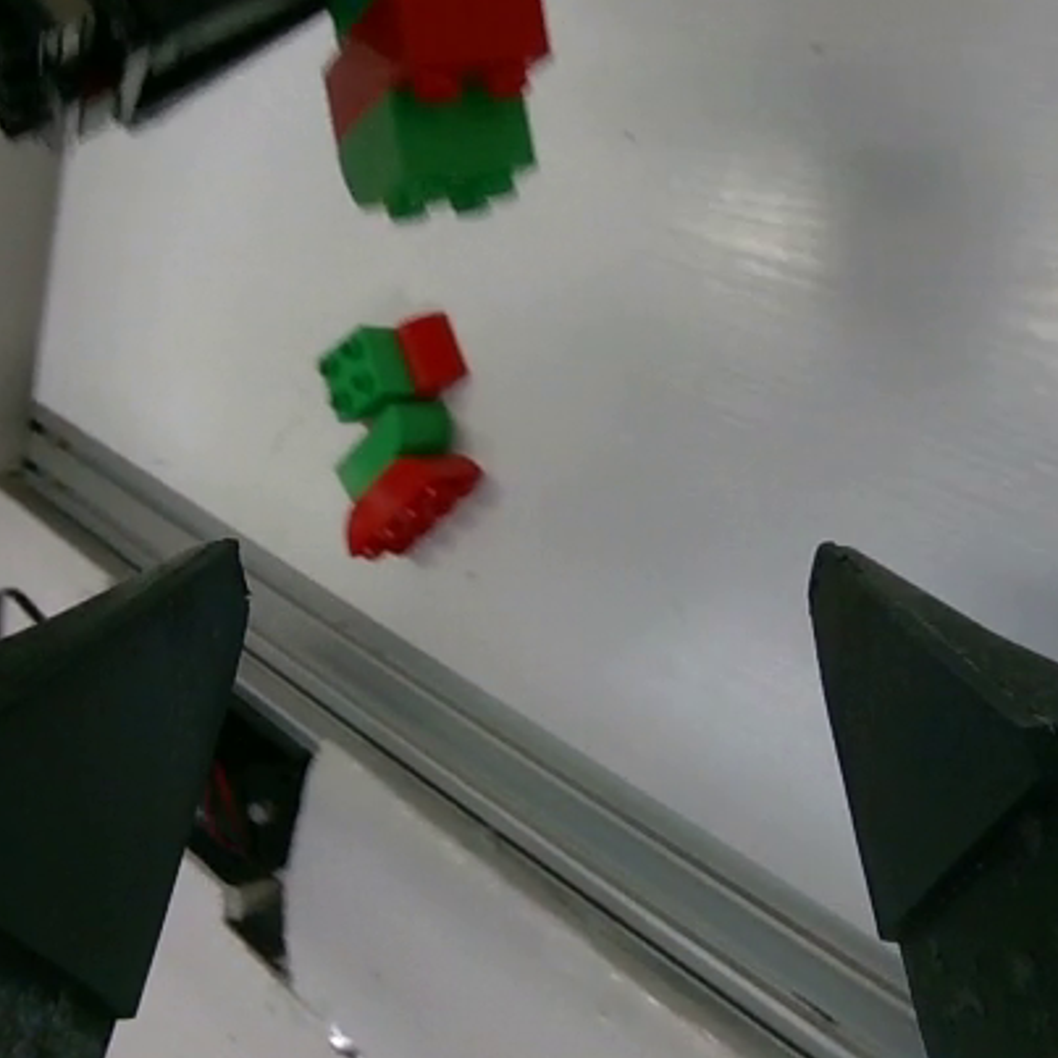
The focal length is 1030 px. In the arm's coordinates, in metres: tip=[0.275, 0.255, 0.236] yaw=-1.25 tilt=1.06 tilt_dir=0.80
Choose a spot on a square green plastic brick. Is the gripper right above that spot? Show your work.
Square green plastic brick: pixel (363, 371)
Spot straight below the gripper: (992, 509)
Gap right in the picture ≈ -0.240 m
Gap up in the picture ≈ 0.051 m
Picture right, in the arm's axes = (cos(yaw), sin(yaw)) = (cos(-1.25), sin(-1.25)) = (0.315, -0.949)
Picture up, in the arm's axes = (-sin(yaw), cos(yaw)) = (0.949, 0.315)
Move = gap right · picture right + gap up · picture up = -0.240 · (0.315, -0.949) + 0.051 · (0.949, 0.315) = (-0.027, 0.244) m
Goal = tip + move = (0.275, 0.255) + (-0.027, 0.244) = (0.248, 0.499) m
Length of the move = √((-0.027)² + 0.244²) = 0.245 m
Lined up (within 0.02 m)? 0.245 ≥ 0.02, so no
